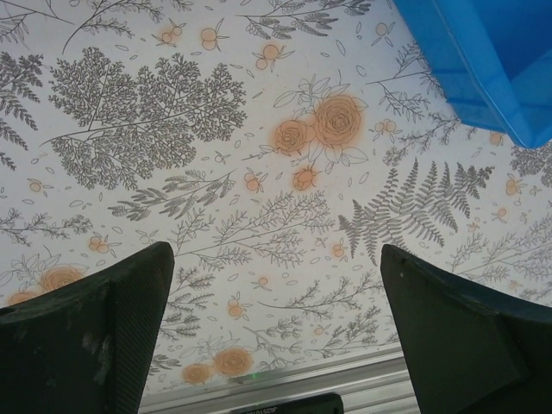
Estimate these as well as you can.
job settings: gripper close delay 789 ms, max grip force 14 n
(1) Depth of the spot at <153, 174> from the viewer? Roughly is fine. Tell me briefly.
Solution: Depth: 281 millimetres.
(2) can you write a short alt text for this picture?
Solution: A robot gripper's view of a tabletop with a botanical print and a blue plastic container in the corner.
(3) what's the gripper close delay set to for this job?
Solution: 789 ms
(4) Depth check: which is nearer the camera, the spot at <341, 72> or the bin seen at <483, 60>? Tell me briefly.
Solution: Pretty sure it's the bin seen at <483, 60>.
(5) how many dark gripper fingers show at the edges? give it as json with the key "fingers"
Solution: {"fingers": 2}
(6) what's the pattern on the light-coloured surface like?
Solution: It has grey ferns and leafy sprigs with orange flowers scattered between them.
